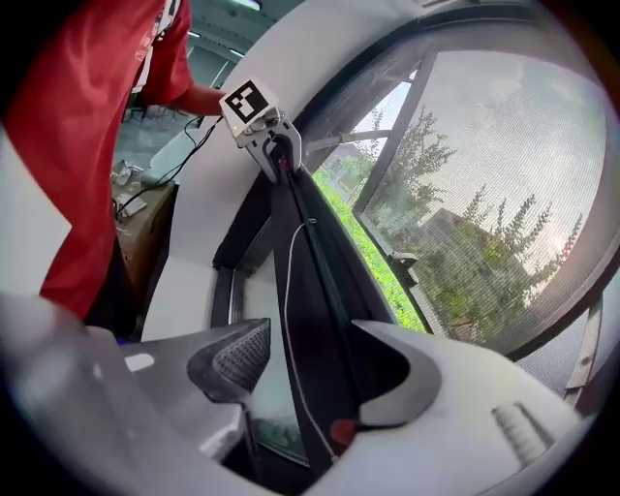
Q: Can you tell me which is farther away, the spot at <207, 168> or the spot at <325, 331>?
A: Depth comparison of the spot at <207, 168> and the spot at <325, 331>: the farther is the spot at <207, 168>.
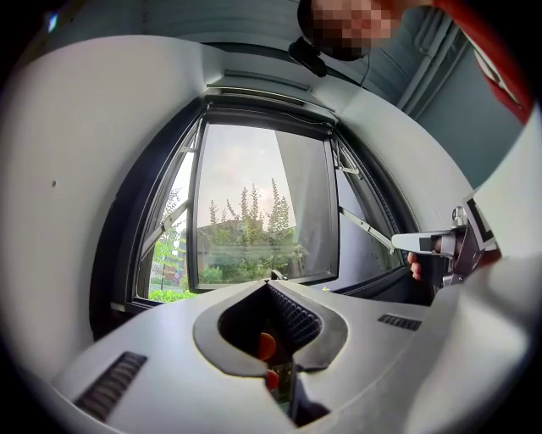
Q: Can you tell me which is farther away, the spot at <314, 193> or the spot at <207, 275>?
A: Depth comparison of the spot at <314, 193> and the spot at <207, 275>: the farther is the spot at <314, 193>.
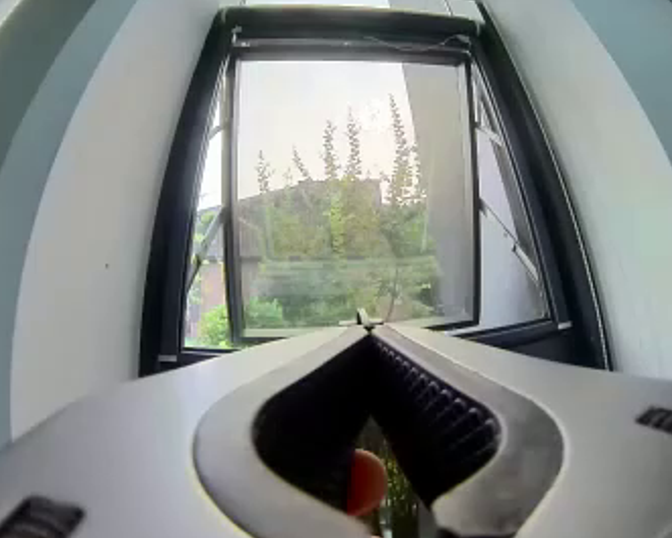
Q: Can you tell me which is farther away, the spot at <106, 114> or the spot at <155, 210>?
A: Depth comparison of the spot at <106, 114> and the spot at <155, 210>: the farther is the spot at <155, 210>.
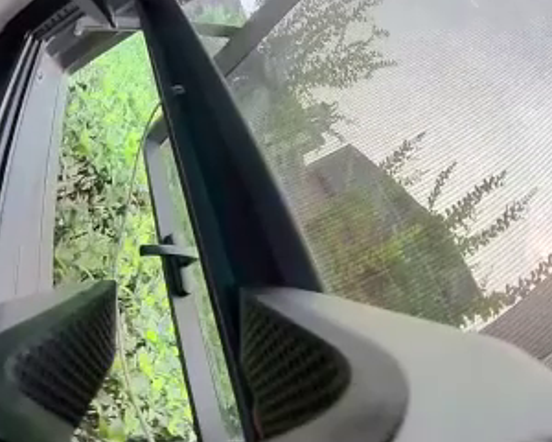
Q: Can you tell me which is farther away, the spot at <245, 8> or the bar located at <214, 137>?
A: Depth comparison of the spot at <245, 8> and the bar located at <214, 137>: the farther is the spot at <245, 8>.
